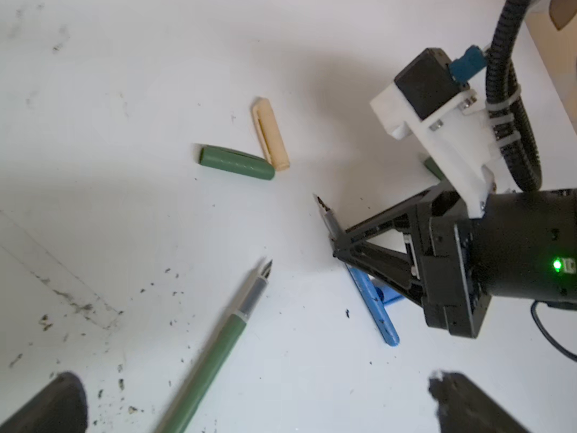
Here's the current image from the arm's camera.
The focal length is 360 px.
How far sideways must you move the gripper to be aligned with the green pen at 212,363? (in inches) No need to be exact. Count right as positive.
-1
Give the along-axis distance from the fingertip plane to the blue pen at 377,309. (in inches) No need to be exact.
6
For alignment with the blue pen at 377,309, what lateral step should the arm take? (in inches) No need to be exact. Use signs: + is right.
+4
